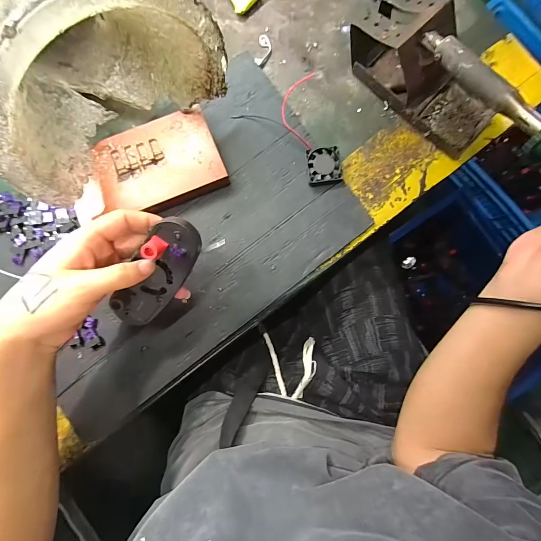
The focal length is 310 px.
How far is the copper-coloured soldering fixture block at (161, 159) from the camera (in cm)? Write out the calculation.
Opposite edges: (74, 203), (217, 146)
True span ≈ 17.5 cm
Span in pixels = √((217 - 74)² + (203 - 146)²) = 154 px
Distance from the camera = focal length · true span / span in pixels = 310 · 17.5 / 154 = 35.2 cm
